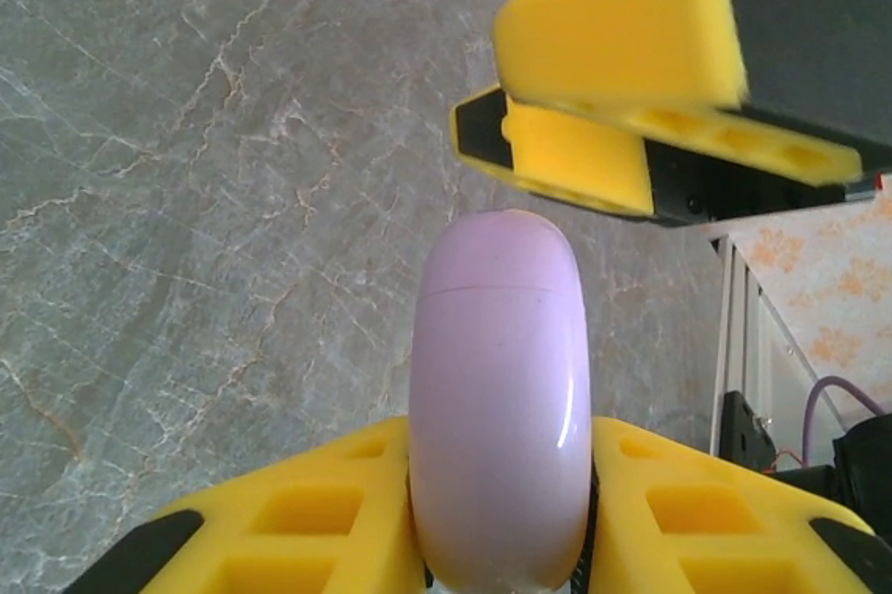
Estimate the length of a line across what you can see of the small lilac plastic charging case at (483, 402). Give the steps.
Physical size ≈ 1.9 cm
Edge pixels: (411, 402), (588, 402)
Size in the image = 588 − 411 = 177 px
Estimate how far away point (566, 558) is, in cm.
6.4
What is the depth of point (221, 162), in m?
0.21
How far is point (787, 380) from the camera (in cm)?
61.4
